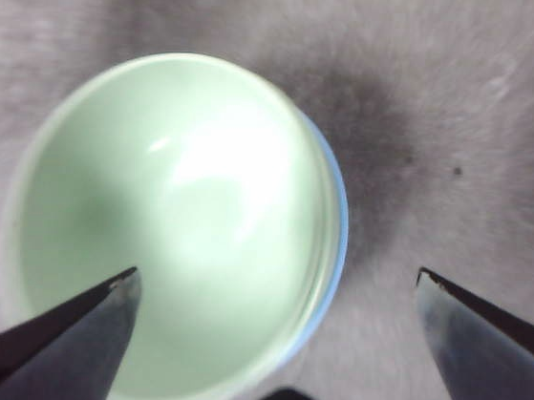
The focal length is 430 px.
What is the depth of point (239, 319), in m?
0.182
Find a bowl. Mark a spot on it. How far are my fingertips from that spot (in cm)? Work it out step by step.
Where the fingertips would meet: at (283, 298), depth ≈ 12.3 cm
Bowl: at (232, 265), depth ≈ 19.9 cm
Forward = object depth - fingertip depth = 19.9 - 12.3 = 7.6 cm
Right of the fingertips ≈ -2.3 cm
Down from the fingertips ≈ 0.3 cm
Straight-line distance = sqrt(forward^2 + right^2 + down^2) = sqrt(7.6^2 + (-2.3)^2 + 0.3^2) = 7.9 cm
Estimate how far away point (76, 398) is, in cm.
9.7
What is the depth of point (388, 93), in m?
0.232
